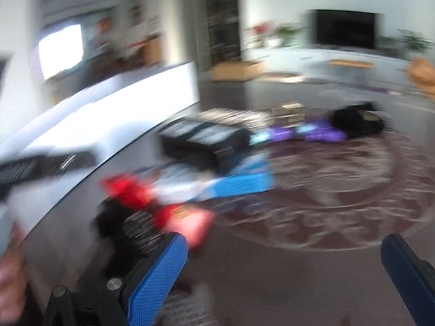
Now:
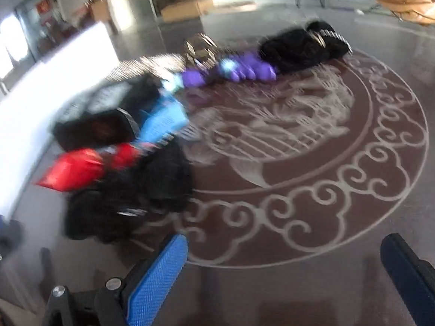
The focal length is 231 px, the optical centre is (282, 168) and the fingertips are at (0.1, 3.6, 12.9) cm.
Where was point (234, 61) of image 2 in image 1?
[309, 126]
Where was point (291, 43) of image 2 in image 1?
[350, 118]
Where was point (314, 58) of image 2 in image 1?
[366, 131]
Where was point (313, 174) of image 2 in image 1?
[364, 202]
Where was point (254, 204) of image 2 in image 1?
[326, 215]
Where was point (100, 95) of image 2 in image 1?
[206, 130]
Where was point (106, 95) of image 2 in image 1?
[213, 132]
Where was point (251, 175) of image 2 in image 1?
[323, 199]
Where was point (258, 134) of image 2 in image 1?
[326, 175]
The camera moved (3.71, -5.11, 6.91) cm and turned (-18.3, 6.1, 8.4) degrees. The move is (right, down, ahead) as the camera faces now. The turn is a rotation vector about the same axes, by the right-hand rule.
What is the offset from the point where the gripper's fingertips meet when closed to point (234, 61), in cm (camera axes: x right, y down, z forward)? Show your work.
Match in image 1: (309, 126)
Lens distortion: too large to triangulate
Depth ~ 22.3 cm
Right of the camera ~ -5.1 cm
Down from the camera ~ -11.4 cm
From the fingertips = (right, down, depth) - fingertips = (-5.1, -11.4, 22.3) - (0.1, 3.6, 12.9) = (-5.2, -15.0, 9.4) cm
Between the fingers? no
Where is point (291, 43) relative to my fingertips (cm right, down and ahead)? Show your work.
Match in image 1: (350, 118)
Lens distortion: too large to triangulate
Depth ~ 21.7 cm
Right of the camera ~ 0.9 cm
Down from the camera ~ -13.1 cm
From the fingertips = (right, down, depth) - fingertips = (0.9, -13.1, 21.7) - (0.1, 3.6, 12.9) = (0.8, -16.7, 8.8) cm
Between the fingers? no
